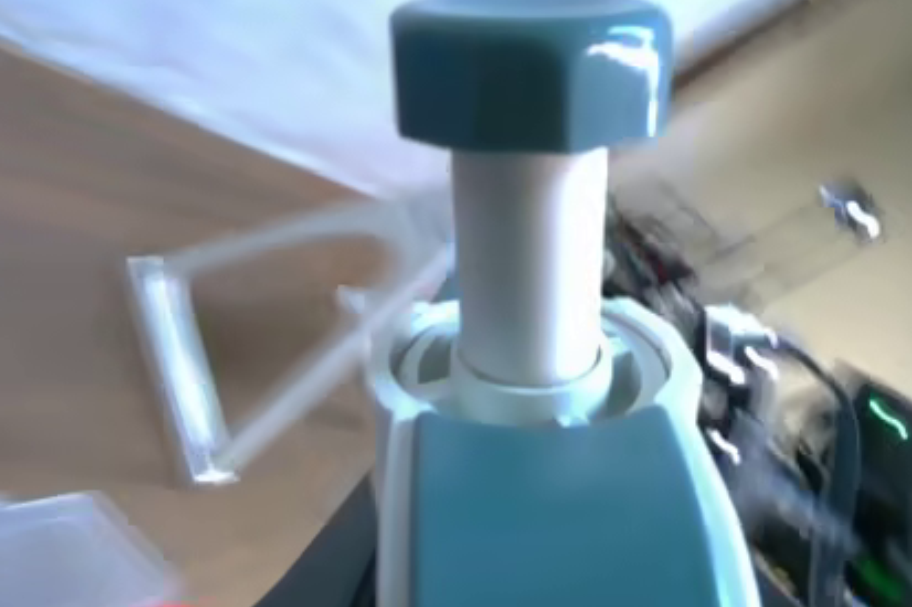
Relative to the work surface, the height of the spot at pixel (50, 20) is 3 cm.
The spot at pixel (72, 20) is 4 cm above the work surface.
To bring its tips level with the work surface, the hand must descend 33 cm.
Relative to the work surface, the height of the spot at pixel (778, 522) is 33 cm.
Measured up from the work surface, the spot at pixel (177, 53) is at 6 cm.
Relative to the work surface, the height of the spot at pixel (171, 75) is 3 cm.
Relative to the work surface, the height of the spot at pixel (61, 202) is 0 cm.
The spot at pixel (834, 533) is 36 cm above the work surface.
